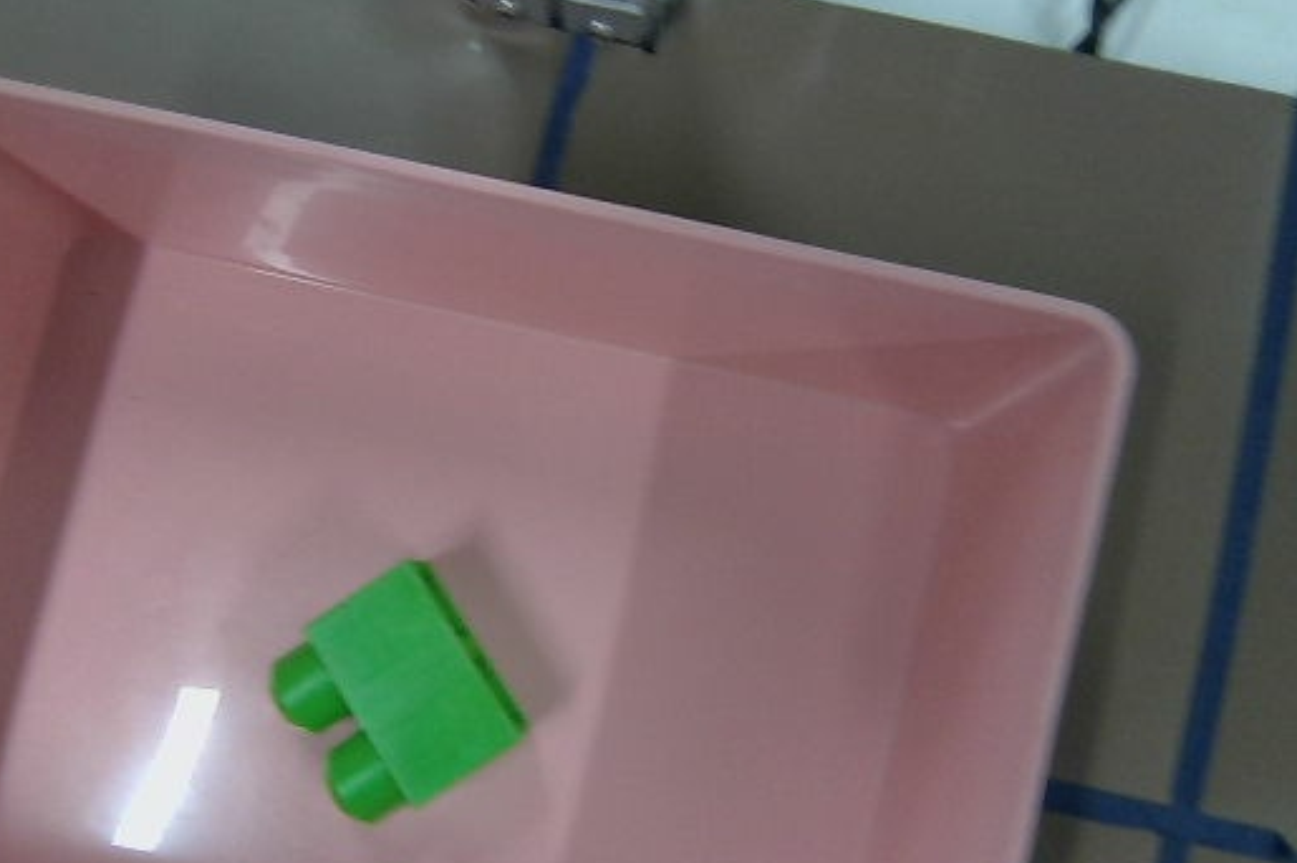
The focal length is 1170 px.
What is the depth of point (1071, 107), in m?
0.382
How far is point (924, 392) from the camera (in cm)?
35.3
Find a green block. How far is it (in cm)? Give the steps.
Location: (392, 659)
Edges: (336, 607), (448, 787)
Size in the image = sqrt((448 - 336)^2 + (787 - 607)^2) = 212 px
Physical size ≈ 6.1 cm
Distance from the camera = focal length * physical size / size in the image = 1170 * 6.1 / 212 = 33.7 cm
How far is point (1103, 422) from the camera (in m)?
0.273
